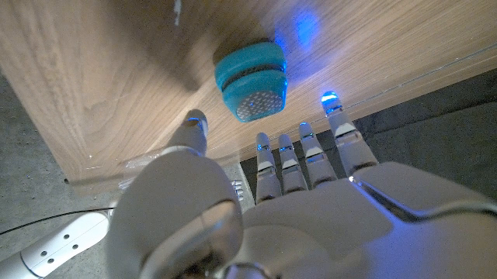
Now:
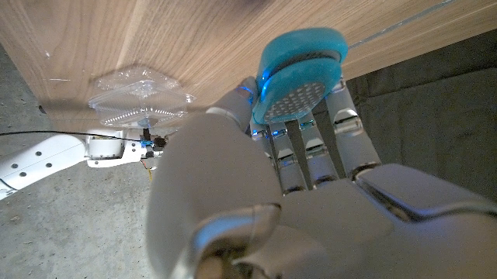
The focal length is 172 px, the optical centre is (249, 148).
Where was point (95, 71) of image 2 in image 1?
[126, 157]
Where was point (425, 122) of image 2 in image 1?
[437, 154]
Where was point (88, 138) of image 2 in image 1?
[112, 210]
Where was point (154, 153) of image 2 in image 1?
hidden
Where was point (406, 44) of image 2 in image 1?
[407, 93]
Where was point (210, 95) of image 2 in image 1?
[224, 150]
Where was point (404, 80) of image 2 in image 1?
[408, 117]
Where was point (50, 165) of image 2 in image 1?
[76, 246]
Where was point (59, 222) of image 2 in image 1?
out of view
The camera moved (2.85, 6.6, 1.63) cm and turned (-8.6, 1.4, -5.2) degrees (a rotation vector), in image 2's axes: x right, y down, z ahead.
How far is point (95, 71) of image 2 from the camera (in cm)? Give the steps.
Same point in image 1: (126, 157)
Lens distortion: small, but non-square pixels can throw off triangulation
Depth by eye: about 28.3 cm
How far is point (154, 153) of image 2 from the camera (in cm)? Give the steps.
Same point in image 1: hidden, so can't triangulate
Depth by eye: about 48.0 cm
